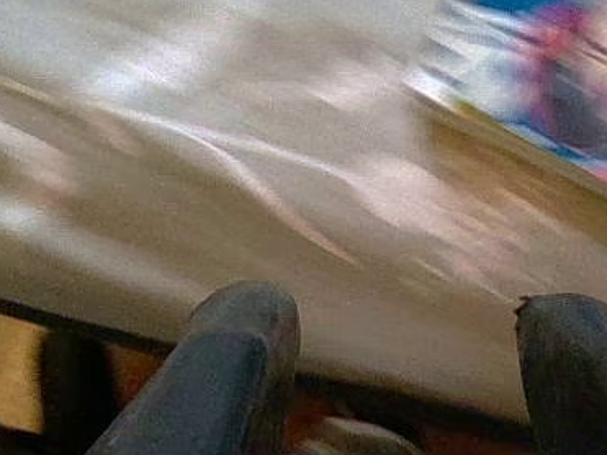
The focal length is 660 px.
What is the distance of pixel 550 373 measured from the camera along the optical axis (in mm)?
84

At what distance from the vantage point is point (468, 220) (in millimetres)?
218

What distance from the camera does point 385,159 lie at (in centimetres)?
22.3

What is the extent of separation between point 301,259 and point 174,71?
77 mm

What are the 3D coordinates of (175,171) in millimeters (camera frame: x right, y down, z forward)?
(-44, -19, 234)

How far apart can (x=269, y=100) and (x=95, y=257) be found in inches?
3.54

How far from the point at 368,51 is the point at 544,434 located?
164mm

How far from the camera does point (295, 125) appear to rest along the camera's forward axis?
227mm

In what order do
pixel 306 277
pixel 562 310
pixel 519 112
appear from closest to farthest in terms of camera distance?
pixel 562 310, pixel 519 112, pixel 306 277

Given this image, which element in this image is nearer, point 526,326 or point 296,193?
point 526,326

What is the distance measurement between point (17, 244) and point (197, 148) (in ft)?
0.275

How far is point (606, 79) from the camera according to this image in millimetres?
207

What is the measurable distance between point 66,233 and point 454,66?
15.2 cm

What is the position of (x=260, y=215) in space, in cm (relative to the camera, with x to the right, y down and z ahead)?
(-1.5, -0.4, 23.2)

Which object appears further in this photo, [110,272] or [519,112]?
[110,272]

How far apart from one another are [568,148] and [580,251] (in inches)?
1.37

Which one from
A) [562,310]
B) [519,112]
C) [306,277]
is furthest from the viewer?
[306,277]

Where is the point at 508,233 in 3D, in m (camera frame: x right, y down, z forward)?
(0.068, 0.002, 0.215)

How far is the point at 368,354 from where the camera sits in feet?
0.792

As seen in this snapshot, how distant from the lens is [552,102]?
0.207m

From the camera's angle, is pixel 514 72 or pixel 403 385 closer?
pixel 514 72

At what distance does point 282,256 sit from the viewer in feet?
0.775

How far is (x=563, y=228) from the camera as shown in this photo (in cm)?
21.2
